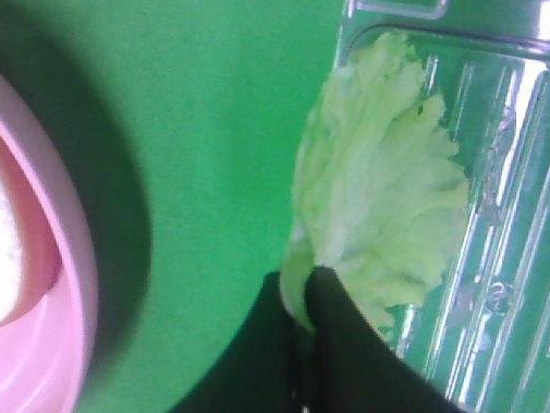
Q: Can you measure pixel <151, 117> to pixel <16, 1>? (Unit: centimeters) Answer in JSON.
A: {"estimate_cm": 5.4}
Q: How far does pixel <248, 294> lie from the point of view of this shot? (Unit: centimeters) Answer in JSON.
A: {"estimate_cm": 20.0}
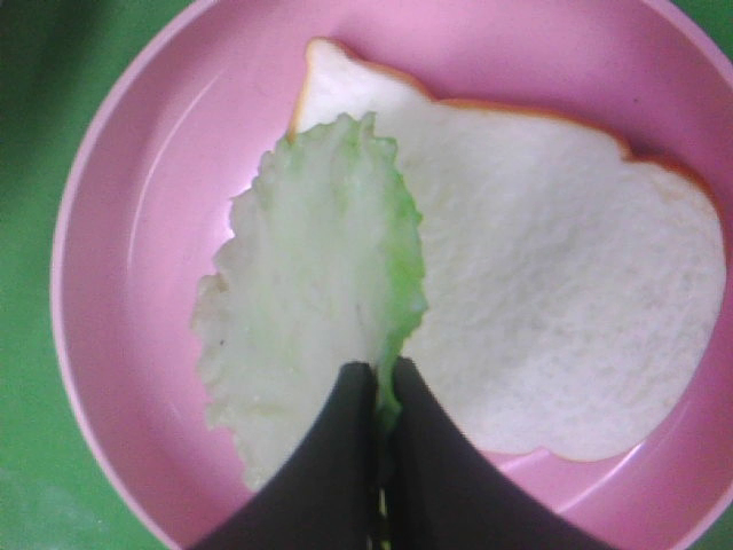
Q: Can you measure pixel <24, 144> to pixel <638, 431>? (Unit: centimeters) Answer in JSON.
A: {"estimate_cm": 21.3}
Q: How far does pixel <638, 431> lie from the point of view of this shot? (Unit: centimeters) Answer in JSON.
A: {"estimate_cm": 16.9}
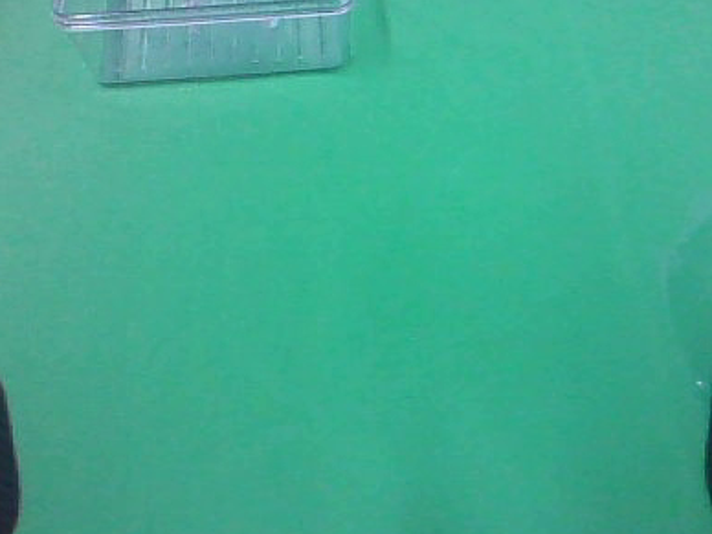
Q: Can you measure pixel <263, 531> to pixel <166, 50>? (Unit: centimeters) Answer in JSON.
A: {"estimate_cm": 21.4}
Q: How far does pixel <672, 0> lie from the point of view of this shot? (Unit: centimeters) Answer in JSON.
A: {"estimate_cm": 45.1}
